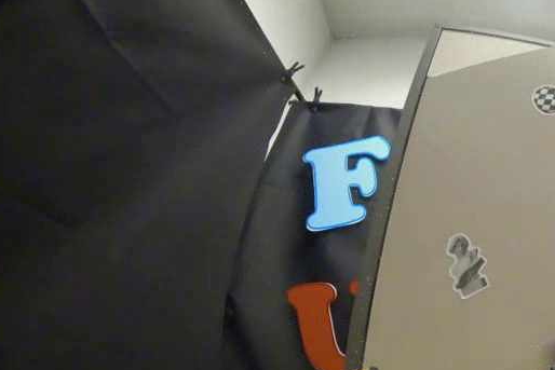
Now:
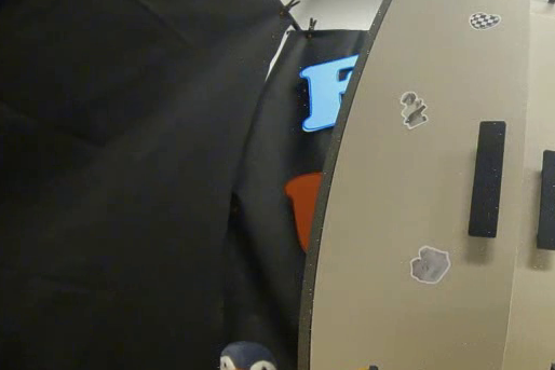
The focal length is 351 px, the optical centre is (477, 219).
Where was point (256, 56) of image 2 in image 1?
[253, 130]
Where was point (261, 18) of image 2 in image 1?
[260, 83]
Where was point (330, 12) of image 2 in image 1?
[337, 81]
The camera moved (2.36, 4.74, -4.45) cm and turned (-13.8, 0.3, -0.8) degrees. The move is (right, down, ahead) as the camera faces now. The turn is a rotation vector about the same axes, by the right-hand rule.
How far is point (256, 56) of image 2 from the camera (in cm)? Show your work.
Same point in image 1: (253, 130)
Lens distortion: too large to triangulate
Depth ≈ 66.5 cm
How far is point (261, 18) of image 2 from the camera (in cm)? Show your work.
Same point in image 1: (260, 83)
Lens distortion: too large to triangulate
Depth ≈ 63.2 cm
